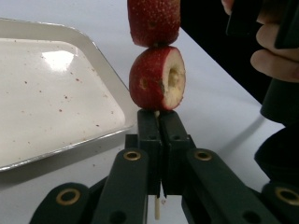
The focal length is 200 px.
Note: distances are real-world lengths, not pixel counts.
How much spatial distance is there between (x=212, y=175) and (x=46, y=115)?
0.143 metres

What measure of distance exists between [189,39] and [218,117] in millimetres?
263

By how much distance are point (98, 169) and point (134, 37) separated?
0.108 metres

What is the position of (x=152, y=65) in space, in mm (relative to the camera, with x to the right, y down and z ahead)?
(1, -20, 87)

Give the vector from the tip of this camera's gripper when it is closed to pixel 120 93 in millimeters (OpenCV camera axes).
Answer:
(-32, -27, 99)

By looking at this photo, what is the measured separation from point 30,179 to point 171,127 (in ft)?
0.341

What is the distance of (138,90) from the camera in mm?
92

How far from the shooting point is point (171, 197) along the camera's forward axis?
0.577 feet

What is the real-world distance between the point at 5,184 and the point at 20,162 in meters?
0.020

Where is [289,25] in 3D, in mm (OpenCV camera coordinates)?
(66, -41, 100)

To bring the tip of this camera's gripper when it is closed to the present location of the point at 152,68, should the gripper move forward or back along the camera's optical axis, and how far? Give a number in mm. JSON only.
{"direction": "back", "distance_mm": 27}

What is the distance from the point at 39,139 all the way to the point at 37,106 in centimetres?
3.1

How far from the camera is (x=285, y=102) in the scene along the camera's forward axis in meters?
0.147

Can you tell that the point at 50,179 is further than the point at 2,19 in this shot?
No

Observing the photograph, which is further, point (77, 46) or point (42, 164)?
point (77, 46)

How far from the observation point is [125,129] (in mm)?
176

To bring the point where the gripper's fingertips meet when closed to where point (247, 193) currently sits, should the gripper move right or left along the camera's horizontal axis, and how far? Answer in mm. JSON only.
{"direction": "right", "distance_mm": 25}

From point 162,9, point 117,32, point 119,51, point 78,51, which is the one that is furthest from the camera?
point 117,32

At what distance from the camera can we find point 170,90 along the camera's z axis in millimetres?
94

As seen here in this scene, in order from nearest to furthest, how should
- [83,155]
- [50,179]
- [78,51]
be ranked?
1. [50,179]
2. [83,155]
3. [78,51]

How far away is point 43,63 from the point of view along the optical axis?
0.638ft

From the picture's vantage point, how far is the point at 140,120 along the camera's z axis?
93 mm

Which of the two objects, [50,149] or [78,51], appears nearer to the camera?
[50,149]

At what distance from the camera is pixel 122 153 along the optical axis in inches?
2.81

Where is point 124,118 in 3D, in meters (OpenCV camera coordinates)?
(-0.025, 0.006, 0.205)

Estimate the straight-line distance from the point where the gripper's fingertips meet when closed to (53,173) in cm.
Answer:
8.1

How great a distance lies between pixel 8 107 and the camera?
0.147 m
